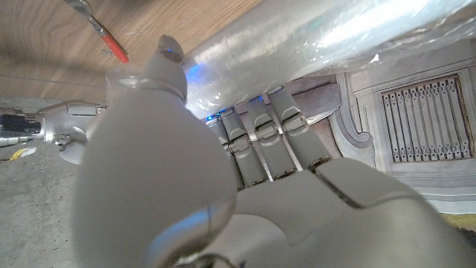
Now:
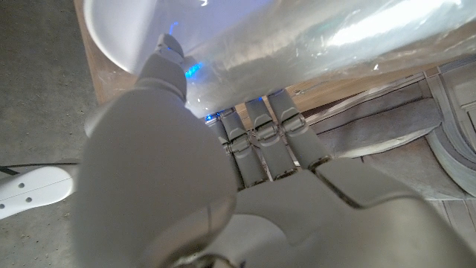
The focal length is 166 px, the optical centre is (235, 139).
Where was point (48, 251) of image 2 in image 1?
out of view
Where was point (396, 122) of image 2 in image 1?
[309, 103]
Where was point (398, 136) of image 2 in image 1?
[309, 116]
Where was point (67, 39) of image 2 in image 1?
out of view
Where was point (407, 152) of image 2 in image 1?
[315, 131]
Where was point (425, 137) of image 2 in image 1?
[328, 118]
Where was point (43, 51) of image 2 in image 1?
out of view
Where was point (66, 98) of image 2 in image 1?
out of view
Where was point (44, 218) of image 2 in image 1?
out of view
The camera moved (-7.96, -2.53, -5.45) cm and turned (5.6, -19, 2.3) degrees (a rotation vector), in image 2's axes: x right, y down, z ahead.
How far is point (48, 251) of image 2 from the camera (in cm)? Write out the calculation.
Same point in image 1: out of view, so can't triangulate
Depth by eye ≈ 57.9 cm
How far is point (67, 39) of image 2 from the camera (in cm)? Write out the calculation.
Same point in image 1: out of view, so can't triangulate
Depth by eye ≈ 68.8 cm
